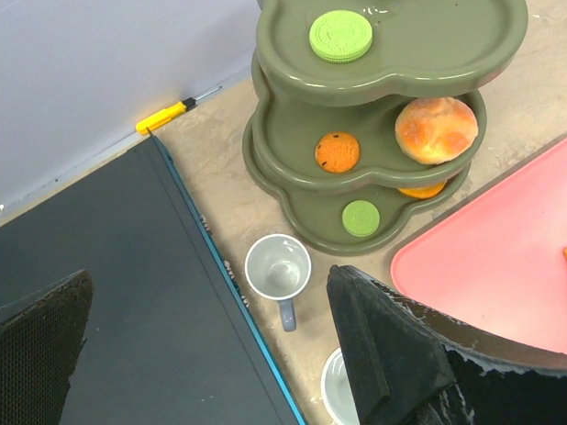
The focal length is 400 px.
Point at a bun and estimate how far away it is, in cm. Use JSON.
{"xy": [438, 130], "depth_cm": 33.4}
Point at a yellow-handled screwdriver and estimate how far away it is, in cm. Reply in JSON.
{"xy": [157, 119], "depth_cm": 60.4}
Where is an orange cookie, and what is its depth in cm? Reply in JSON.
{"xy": [338, 150], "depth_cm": 37.3}
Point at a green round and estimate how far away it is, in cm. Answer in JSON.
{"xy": [340, 30], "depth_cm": 28.1}
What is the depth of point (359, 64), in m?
0.276
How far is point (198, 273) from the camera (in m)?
0.470
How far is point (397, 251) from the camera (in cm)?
46.0
